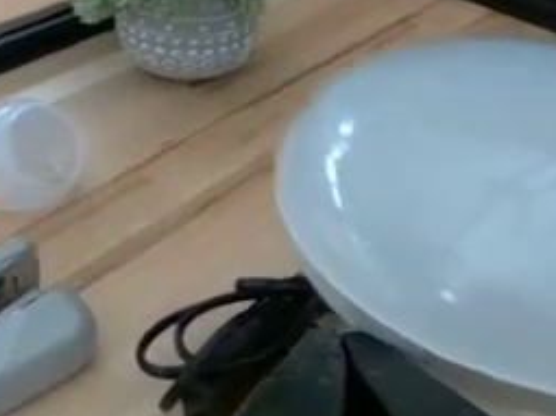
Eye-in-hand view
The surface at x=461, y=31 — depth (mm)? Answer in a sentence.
The surface at x=461, y=31 has a depth from the camera of 560 mm.
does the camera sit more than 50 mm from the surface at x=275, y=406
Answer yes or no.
Yes.
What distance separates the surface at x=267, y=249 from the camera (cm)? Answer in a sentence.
The surface at x=267, y=249 is at a depth of 35.2 cm.
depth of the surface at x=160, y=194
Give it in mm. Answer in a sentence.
The distance between the lens and the surface at x=160, y=194 is 379 mm.
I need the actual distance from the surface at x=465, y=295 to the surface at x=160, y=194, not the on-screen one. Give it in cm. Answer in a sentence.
Measured point to point, the surface at x=465, y=295 and the surface at x=160, y=194 are 28.0 cm apart.
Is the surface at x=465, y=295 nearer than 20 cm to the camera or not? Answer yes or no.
Yes.
